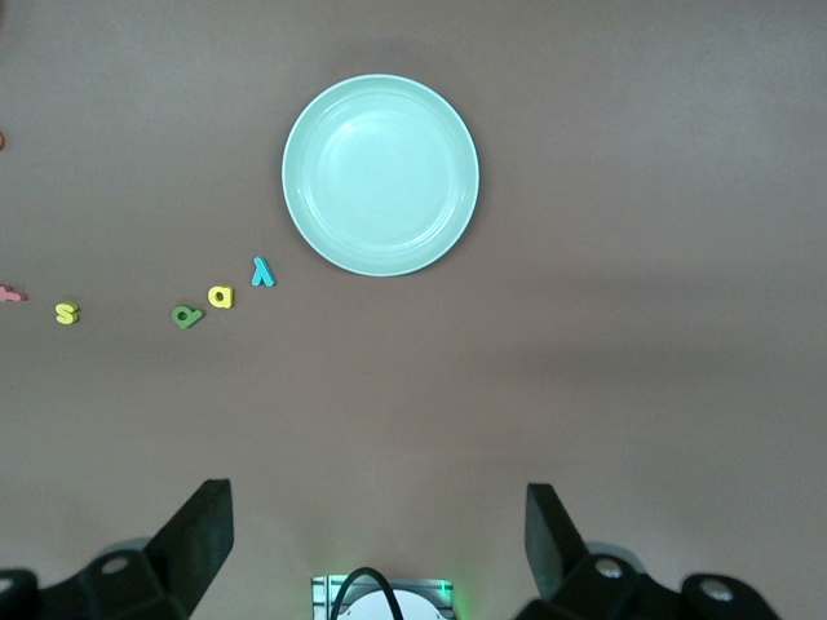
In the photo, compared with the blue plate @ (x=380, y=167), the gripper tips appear lower.
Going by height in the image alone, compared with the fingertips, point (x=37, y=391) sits higher.
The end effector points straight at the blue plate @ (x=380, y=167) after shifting 2.3 centimeters left and 16.7 centimeters up.
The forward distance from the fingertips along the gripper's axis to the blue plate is 37.6 centimeters.
